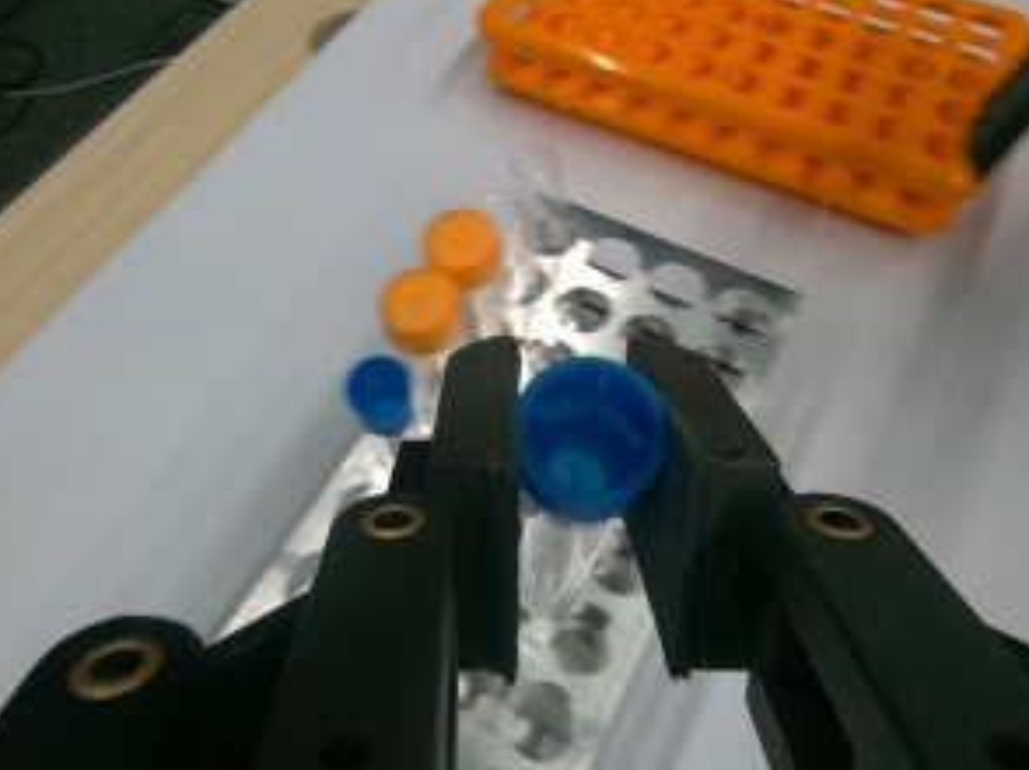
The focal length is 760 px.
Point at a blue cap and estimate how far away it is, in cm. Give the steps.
Position in the image: (589, 404)
Edge pixels: (591, 358), (591, 519)
Span in pixels = 519 − 358 = 161 px
Real span ≈ 1.9 cm
Distance from the camera = focal length × real span ÷ span in pixels = 760 × 1.9 ÷ 161 = 9.0 cm
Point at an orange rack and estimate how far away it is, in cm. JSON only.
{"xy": [785, 61], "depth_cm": 34.8}
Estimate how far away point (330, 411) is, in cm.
32.0
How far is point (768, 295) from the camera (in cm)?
25.3
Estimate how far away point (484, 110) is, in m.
0.407
